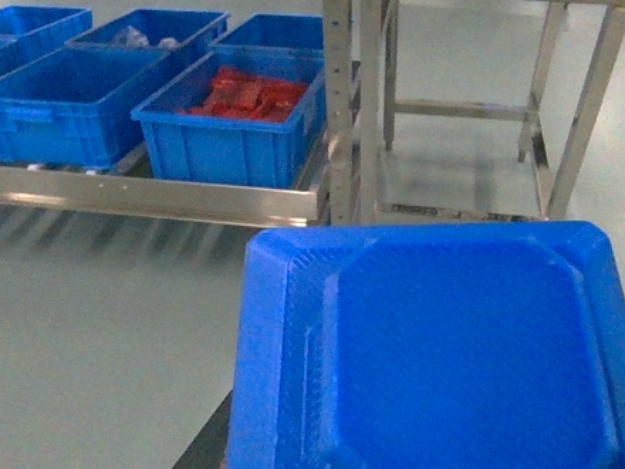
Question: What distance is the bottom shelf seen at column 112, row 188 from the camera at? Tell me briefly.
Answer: It's about 4.5 feet away.

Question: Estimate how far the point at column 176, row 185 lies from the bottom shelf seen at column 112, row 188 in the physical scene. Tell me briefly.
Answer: About 0.5 feet, straight-line.

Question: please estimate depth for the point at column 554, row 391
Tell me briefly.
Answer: Depth: 0.2 feet.

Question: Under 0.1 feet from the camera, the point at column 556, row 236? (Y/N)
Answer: N

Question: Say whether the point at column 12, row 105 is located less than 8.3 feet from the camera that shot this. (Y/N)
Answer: Y

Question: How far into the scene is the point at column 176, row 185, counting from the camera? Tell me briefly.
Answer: Approximately 4.3 feet.

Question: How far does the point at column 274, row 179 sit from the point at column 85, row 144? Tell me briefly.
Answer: Roughly 1.5 feet.

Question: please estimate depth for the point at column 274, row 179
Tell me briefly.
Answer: Looks like 4.2 feet.

